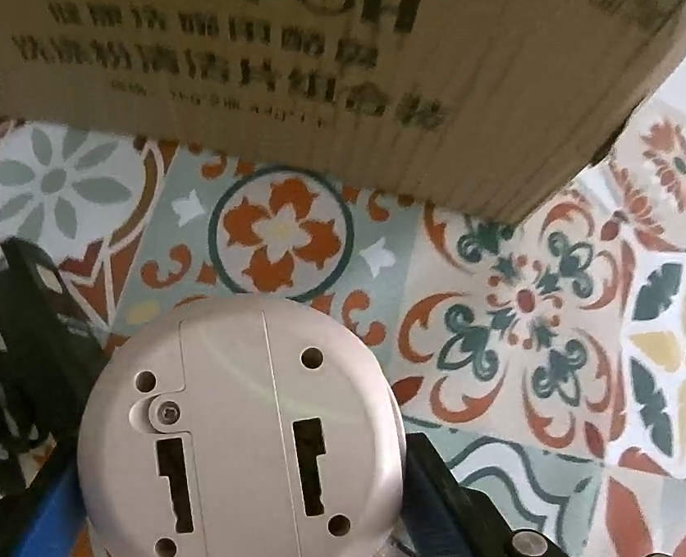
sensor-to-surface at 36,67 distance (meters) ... 0.136
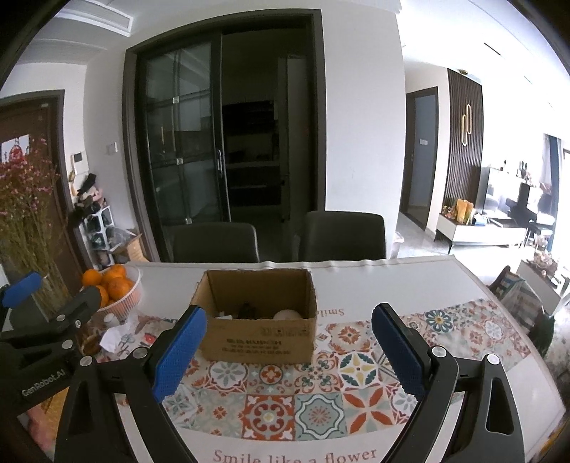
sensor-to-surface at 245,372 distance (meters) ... 0.398
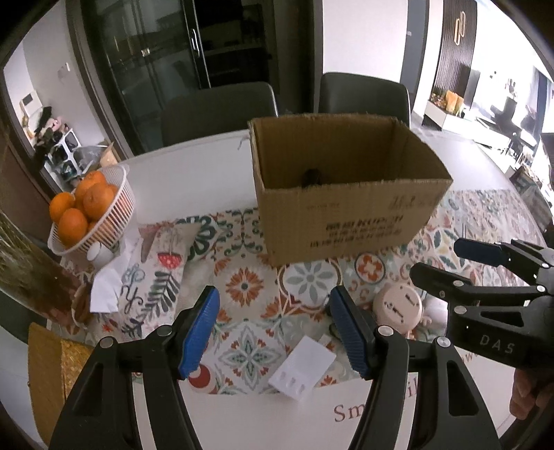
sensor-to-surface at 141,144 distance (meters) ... 1.366
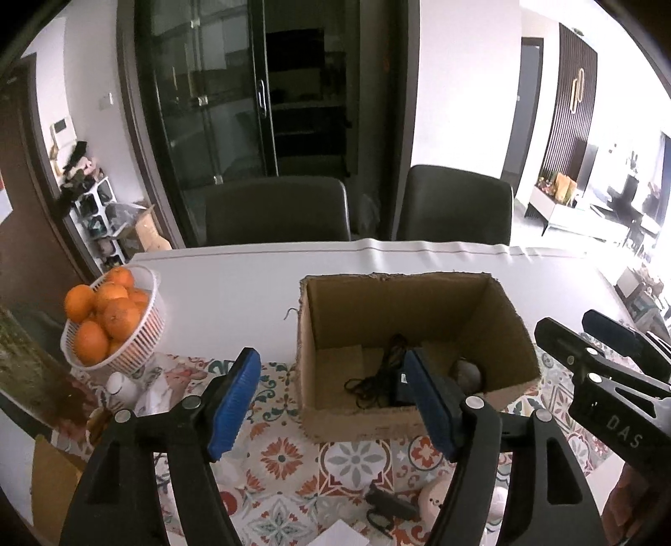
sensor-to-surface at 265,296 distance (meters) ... 0.462
